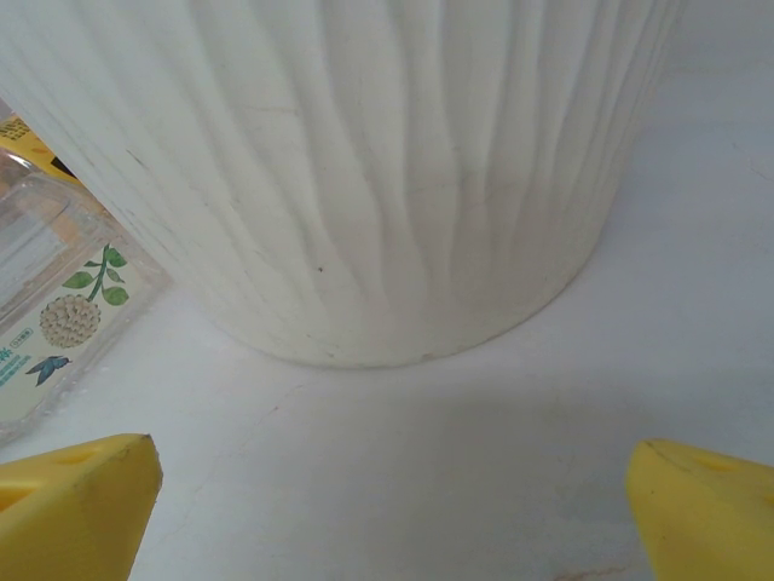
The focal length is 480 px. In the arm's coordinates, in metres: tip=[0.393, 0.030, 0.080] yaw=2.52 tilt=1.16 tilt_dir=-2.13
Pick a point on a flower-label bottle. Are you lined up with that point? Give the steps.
Flower-label bottle: pixel (61, 315)
Going straight down, the gripper lands at: (420, 537)
Gap right in the picture ≈ -0.135 m
Gap up in the picture ≈ 0.075 m
Picture right, in the arm's axes = (cos(yaw), sin(yaw)) = (cos(2.52), sin(2.52)) = (-0.813, 0.582)
Picture up, in the arm's axes = (-sin(yaw), cos(yaw)) = (-0.582, -0.813)
Move = gap right · picture right + gap up · picture up = -0.135 · (-0.813, 0.582) + 0.075 · (-0.582, -0.813) = (0.066, -0.140) m
Target = tip + move = (0.393, 0.030) + (0.066, -0.140) = (0.459, -0.110) m
Distance to move = √(0.066² + (-0.140)²) = 0.155 m
Lined up (within 0.02 m)? 0.155 ≥ 0.02, so no
